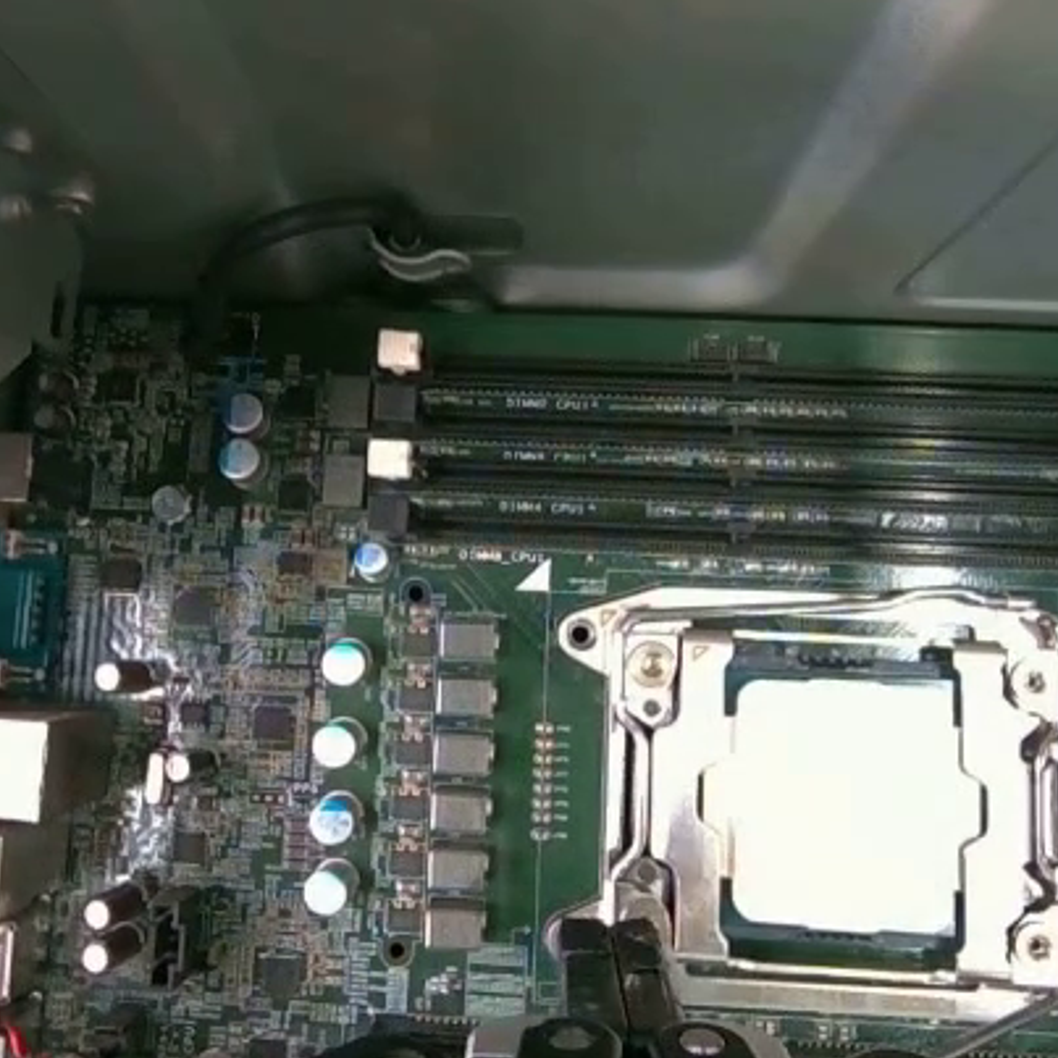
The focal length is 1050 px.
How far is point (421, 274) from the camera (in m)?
0.193
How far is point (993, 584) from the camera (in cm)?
19.6
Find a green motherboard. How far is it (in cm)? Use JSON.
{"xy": [439, 494], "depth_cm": 20.3}
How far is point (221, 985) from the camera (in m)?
0.195
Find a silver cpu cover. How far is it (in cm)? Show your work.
Position in the image: (836, 767)
Edges: (841, 597), (841, 1012)
Span in the image = 1012 - 597 = 415 px
Actual span ≈ 7.4 cm
Distance from the camera = focal length * actual span / span in the image = 1050 * 7.4 / 415 = 18.7 cm
